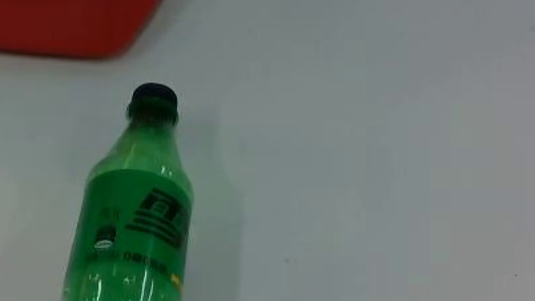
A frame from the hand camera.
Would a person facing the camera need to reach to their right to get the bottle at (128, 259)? yes
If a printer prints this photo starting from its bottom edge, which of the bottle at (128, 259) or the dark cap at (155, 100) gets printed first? the bottle
